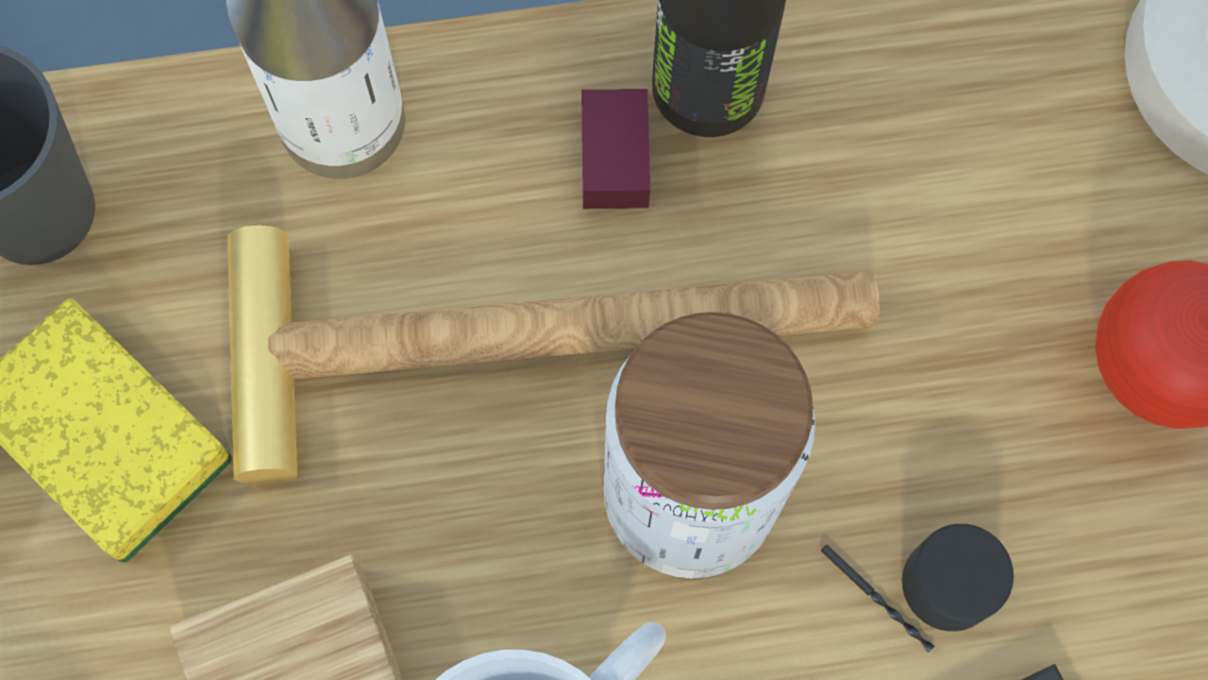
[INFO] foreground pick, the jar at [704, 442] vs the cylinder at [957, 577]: the jar
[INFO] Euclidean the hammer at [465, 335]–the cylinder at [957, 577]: 22.9 cm
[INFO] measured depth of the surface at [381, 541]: 68.6 cm
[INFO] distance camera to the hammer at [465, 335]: 68.9 cm
